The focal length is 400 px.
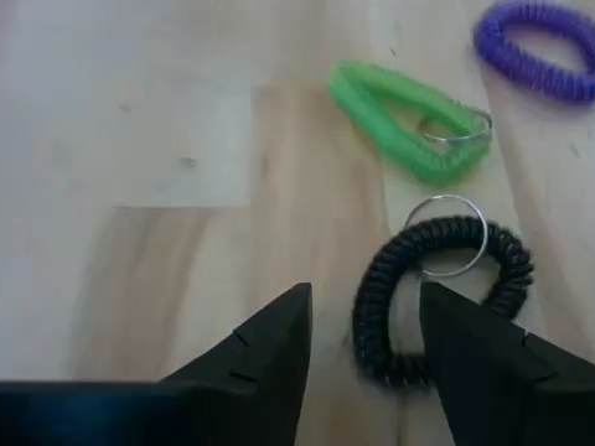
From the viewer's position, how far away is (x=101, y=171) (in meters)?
0.13

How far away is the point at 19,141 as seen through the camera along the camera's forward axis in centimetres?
13.2

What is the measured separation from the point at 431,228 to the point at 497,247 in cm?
2.0

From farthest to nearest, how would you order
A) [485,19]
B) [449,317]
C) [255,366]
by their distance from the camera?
[485,19] → [449,317] → [255,366]

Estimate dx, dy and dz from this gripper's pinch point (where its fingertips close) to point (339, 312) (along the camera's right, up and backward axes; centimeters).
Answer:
(-0.8, -0.5, -0.4)

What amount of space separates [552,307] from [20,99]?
0.18 meters

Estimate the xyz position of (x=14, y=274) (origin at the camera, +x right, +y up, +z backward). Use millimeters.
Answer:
(-76, -14, -115)

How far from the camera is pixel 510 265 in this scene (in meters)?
0.11

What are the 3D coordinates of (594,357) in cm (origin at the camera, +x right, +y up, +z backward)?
(8.5, -3.9, -10.7)

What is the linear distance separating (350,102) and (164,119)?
62 millimetres

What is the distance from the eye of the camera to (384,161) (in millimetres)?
132

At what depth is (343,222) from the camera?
0.403ft

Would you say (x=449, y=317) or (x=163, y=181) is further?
(x=163, y=181)

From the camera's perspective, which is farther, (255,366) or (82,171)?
(82,171)

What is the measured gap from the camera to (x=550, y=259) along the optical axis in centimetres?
11.9

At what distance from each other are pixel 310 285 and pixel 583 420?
0.07 metres

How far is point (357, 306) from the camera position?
0.11m

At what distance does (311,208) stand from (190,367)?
7.0 centimetres

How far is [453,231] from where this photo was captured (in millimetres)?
114

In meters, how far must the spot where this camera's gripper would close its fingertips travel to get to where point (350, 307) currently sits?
0.008

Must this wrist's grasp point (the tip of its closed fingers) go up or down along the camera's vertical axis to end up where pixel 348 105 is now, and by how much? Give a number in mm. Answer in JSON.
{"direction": "up", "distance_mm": 59}

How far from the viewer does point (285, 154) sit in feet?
0.43

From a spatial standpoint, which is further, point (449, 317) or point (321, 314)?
point (321, 314)

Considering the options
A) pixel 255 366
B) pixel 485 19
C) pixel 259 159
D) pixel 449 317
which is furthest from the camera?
pixel 485 19

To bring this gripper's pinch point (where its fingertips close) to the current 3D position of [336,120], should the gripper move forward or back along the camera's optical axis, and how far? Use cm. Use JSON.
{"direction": "forward", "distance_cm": 3.0}

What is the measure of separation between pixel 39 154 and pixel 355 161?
9.9 centimetres

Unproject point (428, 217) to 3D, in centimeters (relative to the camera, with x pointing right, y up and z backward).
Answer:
(4.1, 0.2, -12.4)
